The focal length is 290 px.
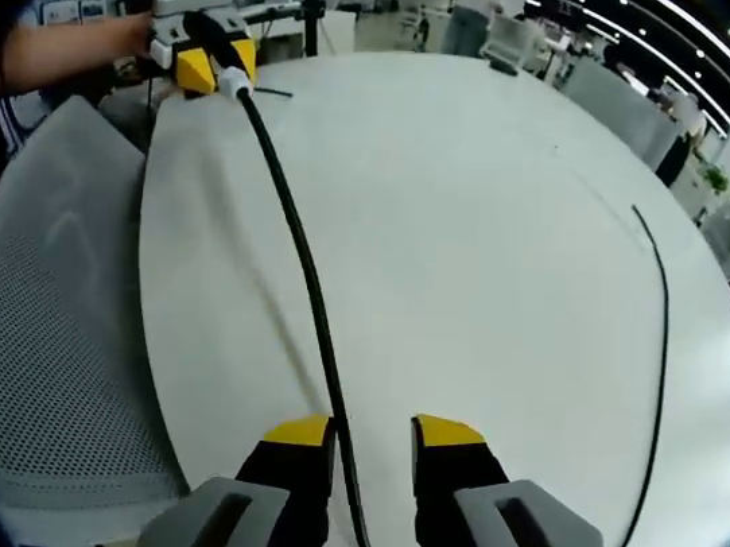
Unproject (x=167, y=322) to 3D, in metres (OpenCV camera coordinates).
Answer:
(-0.150, 0.037, 0.177)

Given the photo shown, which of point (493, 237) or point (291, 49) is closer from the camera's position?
point (493, 237)

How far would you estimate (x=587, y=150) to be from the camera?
0.43 meters

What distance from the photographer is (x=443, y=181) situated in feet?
0.94

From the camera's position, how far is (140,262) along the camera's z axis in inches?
8.01

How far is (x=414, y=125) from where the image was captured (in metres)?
0.35

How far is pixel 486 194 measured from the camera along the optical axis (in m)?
0.28

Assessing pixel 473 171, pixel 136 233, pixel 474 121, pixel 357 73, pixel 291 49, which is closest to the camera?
pixel 136 233

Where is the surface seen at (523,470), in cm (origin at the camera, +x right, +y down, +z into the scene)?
(10.8, 13.3, 13.7)

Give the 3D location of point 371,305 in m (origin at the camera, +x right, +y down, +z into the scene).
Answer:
(0.004, 0.022, 0.201)

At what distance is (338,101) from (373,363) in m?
0.38

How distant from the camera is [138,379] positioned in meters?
0.16

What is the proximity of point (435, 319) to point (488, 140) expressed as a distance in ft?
1.00

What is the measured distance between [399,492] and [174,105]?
662mm

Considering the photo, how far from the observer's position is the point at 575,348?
189mm

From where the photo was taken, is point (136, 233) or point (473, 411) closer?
point (473, 411)

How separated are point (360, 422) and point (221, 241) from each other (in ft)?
0.59

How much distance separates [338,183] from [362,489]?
255mm

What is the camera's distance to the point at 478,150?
0.34 m

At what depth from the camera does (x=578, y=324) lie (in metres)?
0.20

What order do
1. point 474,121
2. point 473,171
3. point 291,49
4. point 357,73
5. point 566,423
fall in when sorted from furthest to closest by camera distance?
point 291,49
point 357,73
point 474,121
point 473,171
point 566,423

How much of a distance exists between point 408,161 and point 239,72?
20.7cm

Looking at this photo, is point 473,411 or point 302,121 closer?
point 473,411
